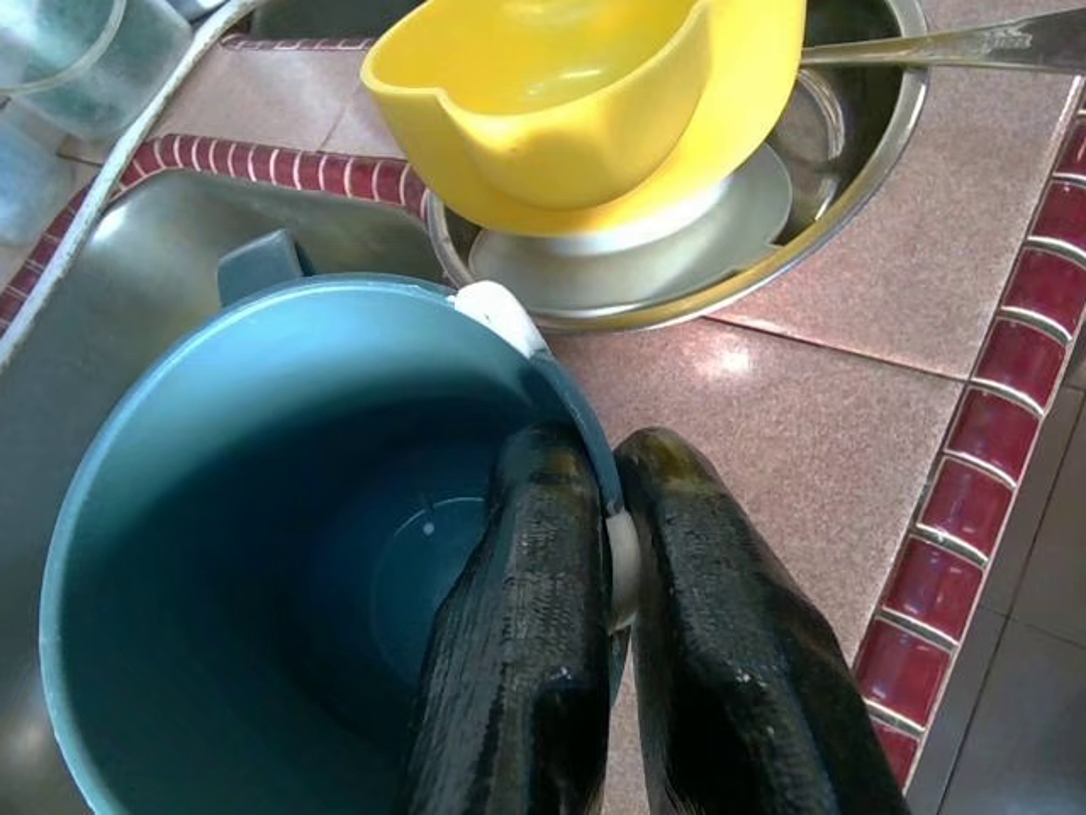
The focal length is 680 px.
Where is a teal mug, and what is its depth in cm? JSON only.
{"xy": [289, 623], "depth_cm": 11.4}
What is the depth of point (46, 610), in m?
0.071
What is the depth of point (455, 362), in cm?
9.1
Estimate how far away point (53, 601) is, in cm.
7.2
